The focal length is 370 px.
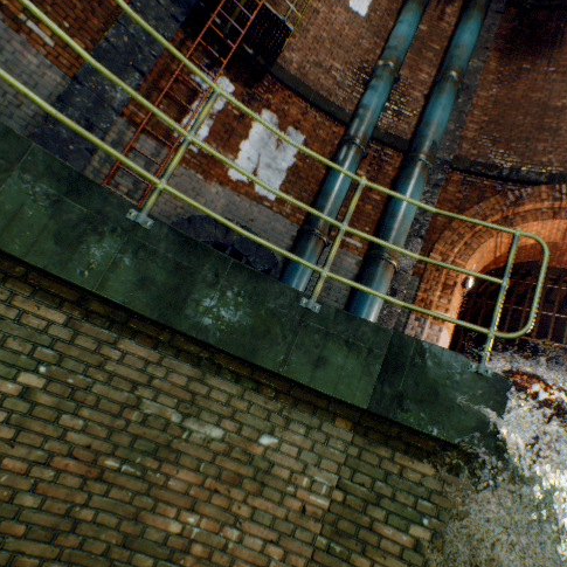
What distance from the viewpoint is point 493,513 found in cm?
259

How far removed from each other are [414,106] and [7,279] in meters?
8.08

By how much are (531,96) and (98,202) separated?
899cm

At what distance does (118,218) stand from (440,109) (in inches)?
270

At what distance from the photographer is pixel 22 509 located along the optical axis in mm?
2624

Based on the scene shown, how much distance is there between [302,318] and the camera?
3045 mm

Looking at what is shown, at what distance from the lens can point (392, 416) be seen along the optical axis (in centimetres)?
277

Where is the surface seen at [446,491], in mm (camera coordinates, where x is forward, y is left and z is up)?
(2770, -1300, -1663)

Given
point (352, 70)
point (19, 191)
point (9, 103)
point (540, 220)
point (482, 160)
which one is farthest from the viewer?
point (352, 70)

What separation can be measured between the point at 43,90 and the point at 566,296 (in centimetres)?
1201

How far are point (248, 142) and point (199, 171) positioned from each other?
1.13m

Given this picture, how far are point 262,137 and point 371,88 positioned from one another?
7.82 ft

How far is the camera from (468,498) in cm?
270

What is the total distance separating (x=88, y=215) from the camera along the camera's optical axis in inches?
107

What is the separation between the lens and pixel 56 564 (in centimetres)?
263

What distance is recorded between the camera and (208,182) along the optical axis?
6.75 m

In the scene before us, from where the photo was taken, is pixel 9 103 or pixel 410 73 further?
pixel 410 73

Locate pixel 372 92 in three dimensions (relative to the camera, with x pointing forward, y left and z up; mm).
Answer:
(7401, -1765, 3674)

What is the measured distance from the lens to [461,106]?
7811 mm

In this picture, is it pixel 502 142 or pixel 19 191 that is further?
pixel 502 142

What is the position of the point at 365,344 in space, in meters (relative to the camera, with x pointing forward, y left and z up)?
(3.00, -0.68, -0.51)

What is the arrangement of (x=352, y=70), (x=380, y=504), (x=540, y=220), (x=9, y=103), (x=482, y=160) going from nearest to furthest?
(x=380, y=504) < (x=9, y=103) < (x=540, y=220) < (x=482, y=160) < (x=352, y=70)
